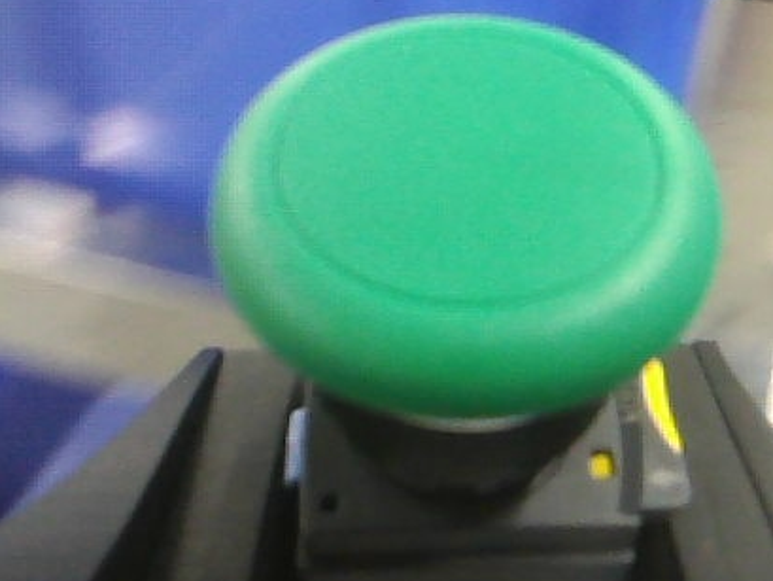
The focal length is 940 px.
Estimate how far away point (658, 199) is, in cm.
7.7
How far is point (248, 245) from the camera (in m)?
0.075
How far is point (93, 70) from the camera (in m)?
0.360
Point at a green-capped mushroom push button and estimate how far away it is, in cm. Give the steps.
Position in the image: (465, 211)
Opposite edges: (212, 217), (719, 217)
Span in pixels = 719 − 212 = 507 px
Real span ≈ 4.3 cm
Distance = focal length × real span / span in pixels = 940 × 4.3 / 507 = 8.0 cm
